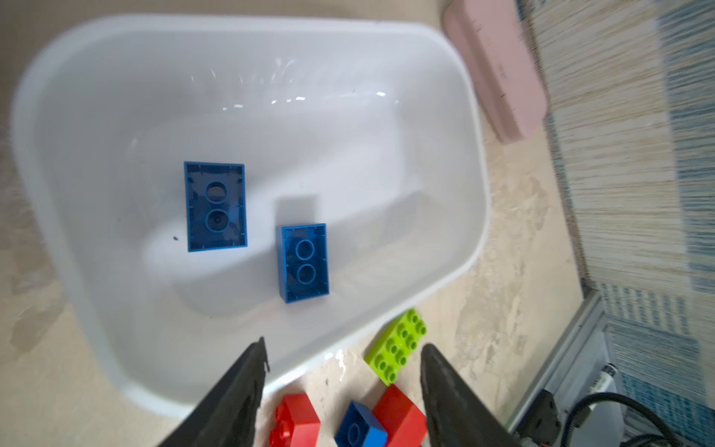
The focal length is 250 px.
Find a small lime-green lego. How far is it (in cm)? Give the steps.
Pixel: (396, 343)
Endpoints: (376, 373), (417, 313)
Apparent span = sqrt((417 - 376)**2 + (373 - 313)**2) = 73 px
Actual span ~ 6.4 cm
Depth = focal length * actual span / apparent span = 250 * 6.4 / 73 = 21.9 cm
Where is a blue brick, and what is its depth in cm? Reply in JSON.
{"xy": [214, 180], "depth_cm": 15.7}
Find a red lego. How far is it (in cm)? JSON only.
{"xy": [296, 432], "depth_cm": 17.7}
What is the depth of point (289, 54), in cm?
14.0
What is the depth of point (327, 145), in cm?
20.3
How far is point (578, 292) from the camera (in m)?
0.43
